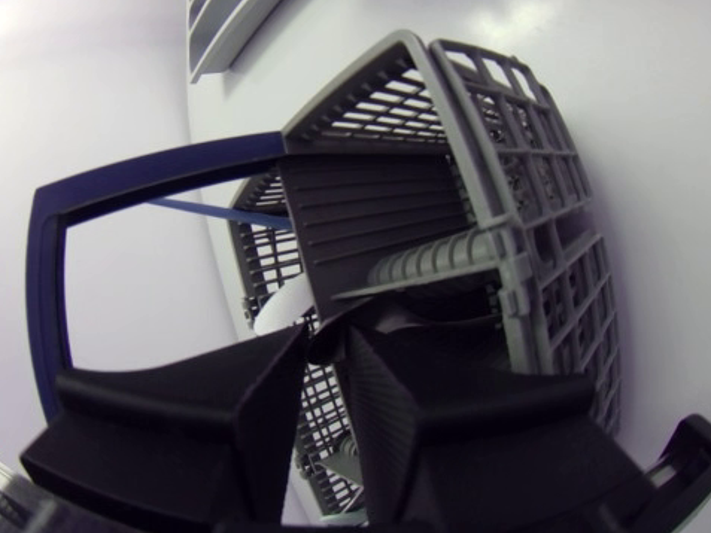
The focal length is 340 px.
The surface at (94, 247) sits 20.1 inches from the camera.
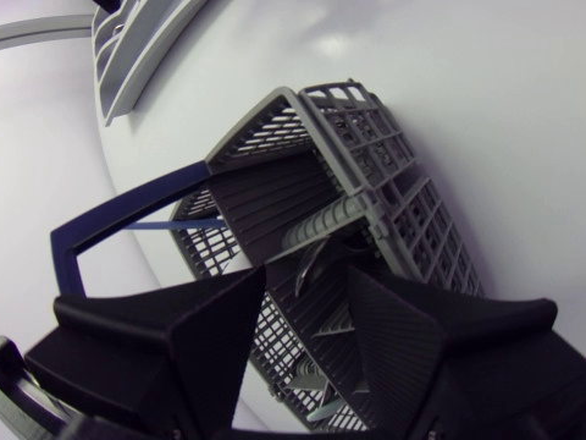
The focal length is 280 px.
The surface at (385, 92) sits 7.1 inches from the camera.
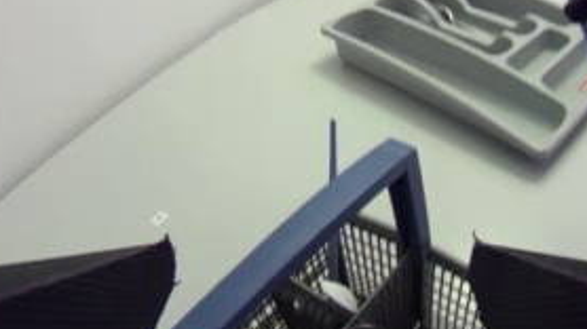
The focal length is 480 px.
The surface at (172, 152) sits 23.8 inches from the camera.
